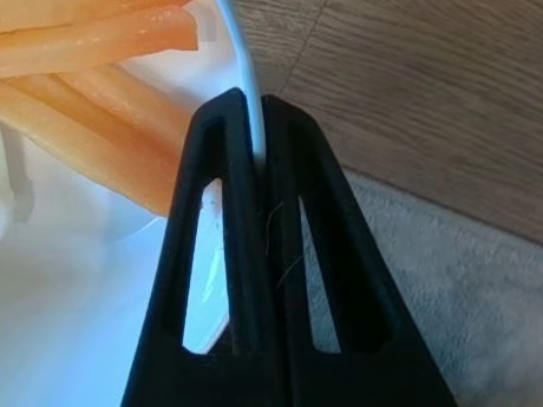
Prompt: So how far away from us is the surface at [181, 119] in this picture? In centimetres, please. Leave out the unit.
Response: 14.1

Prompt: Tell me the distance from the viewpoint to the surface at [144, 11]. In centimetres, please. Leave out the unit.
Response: 13.0

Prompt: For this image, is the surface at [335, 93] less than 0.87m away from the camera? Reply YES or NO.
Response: YES

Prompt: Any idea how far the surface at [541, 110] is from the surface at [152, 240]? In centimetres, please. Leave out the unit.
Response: 51.8

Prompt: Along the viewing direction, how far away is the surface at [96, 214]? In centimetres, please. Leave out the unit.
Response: 16.1

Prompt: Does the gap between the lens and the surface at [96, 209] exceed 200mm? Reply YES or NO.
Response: NO

